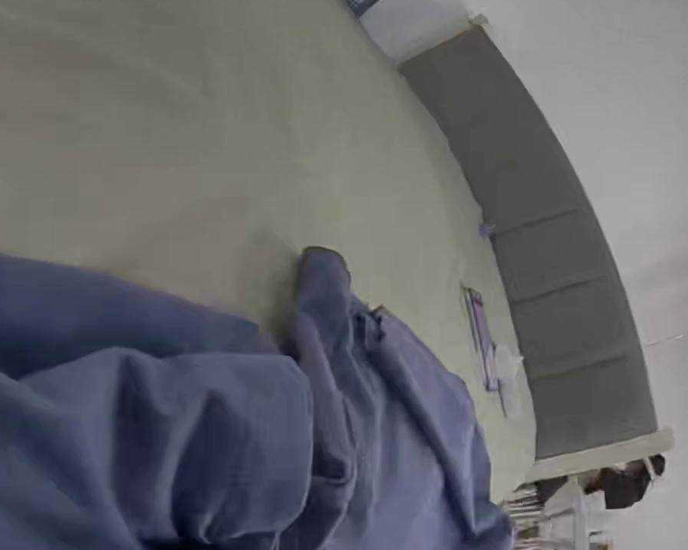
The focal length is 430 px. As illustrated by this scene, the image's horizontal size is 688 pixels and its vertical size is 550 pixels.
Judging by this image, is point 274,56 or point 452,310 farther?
point 452,310

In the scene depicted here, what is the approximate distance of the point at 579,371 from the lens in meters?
0.833

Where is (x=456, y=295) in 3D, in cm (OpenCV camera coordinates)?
(14.8, 2.2, 56.6)

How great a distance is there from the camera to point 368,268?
299mm

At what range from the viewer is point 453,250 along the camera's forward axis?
66.0 cm

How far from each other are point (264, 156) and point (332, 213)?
0.222 feet

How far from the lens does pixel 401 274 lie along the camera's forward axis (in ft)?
1.199

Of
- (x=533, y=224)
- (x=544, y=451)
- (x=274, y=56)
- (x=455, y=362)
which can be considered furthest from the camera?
(x=533, y=224)

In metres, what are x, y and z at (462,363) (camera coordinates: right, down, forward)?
(0.138, 0.094, 0.489)

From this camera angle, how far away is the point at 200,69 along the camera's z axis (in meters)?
0.201

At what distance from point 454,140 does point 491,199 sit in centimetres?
19.4

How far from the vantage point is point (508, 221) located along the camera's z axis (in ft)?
3.218

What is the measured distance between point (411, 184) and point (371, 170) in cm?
16.6

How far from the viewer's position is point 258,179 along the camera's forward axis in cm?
20.9

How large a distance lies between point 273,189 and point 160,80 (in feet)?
0.256

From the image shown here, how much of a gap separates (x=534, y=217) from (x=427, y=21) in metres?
0.696

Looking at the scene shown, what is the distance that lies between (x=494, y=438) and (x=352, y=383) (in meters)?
0.484

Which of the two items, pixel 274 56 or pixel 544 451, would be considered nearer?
pixel 274 56

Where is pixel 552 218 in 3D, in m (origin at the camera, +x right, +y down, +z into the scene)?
(0.477, -0.143, 0.944)

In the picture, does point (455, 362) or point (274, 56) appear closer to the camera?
point (274, 56)

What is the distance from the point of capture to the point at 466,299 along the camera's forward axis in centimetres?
62.8

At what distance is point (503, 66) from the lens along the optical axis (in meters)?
1.114

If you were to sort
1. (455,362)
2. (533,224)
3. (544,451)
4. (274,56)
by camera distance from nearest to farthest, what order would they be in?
(274,56)
(455,362)
(544,451)
(533,224)
